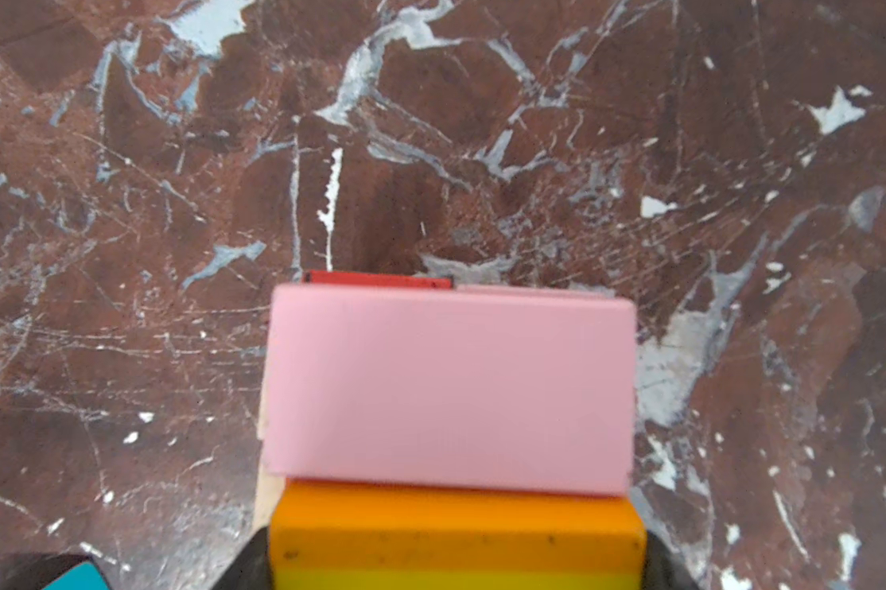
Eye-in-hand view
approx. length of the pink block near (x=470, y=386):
0.060 meters
